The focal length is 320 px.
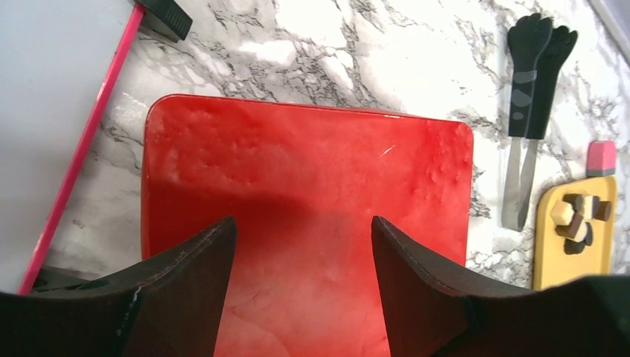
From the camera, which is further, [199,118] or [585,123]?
[585,123]

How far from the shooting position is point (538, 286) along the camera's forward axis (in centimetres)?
43.0

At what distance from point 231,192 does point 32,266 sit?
0.099 metres

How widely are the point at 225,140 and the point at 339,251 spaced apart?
8.6 centimetres

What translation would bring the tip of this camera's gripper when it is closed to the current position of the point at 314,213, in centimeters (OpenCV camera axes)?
(0.5, -0.3, 1.9)

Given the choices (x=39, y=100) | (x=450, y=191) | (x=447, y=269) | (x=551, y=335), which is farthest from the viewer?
(x=450, y=191)

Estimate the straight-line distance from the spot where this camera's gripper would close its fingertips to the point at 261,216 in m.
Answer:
0.021

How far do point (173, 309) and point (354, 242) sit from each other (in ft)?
0.380

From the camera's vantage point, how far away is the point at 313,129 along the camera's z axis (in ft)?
0.525

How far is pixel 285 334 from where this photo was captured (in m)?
0.169

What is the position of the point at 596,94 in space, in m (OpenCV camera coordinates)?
(0.417, -0.132, 0.475)

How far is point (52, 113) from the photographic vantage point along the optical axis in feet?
0.440

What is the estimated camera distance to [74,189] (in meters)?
0.173

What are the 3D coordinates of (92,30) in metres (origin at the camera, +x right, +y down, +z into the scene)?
(-0.098, -0.066, 0.139)

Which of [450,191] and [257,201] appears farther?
[450,191]

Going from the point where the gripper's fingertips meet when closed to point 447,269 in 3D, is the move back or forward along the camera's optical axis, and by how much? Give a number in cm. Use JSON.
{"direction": "back", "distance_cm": 6.4}

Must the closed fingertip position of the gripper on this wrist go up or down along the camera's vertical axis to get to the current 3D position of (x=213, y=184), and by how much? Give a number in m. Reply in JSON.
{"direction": "up", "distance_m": 0.018}

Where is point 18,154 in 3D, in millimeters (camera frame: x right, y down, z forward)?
(-120, -11, 127)

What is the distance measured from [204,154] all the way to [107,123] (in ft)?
0.265

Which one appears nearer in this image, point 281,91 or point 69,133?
point 69,133

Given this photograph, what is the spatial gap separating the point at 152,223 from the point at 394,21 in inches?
9.63

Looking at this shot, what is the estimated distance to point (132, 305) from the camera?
0.064 meters

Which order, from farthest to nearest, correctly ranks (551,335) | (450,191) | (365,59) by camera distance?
(365,59)
(450,191)
(551,335)

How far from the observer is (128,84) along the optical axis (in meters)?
0.181

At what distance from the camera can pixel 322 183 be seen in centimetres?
16.6

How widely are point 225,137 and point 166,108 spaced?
0.026 m

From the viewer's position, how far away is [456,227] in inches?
8.24
